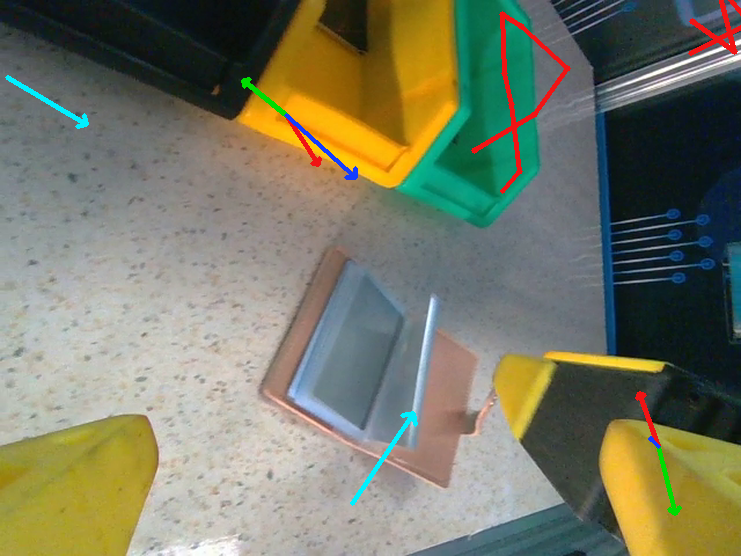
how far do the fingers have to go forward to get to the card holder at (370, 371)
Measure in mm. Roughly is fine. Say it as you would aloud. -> One hundred sixty-six millimetres.
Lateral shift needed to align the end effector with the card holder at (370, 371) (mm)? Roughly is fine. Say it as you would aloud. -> Left: four millimetres.
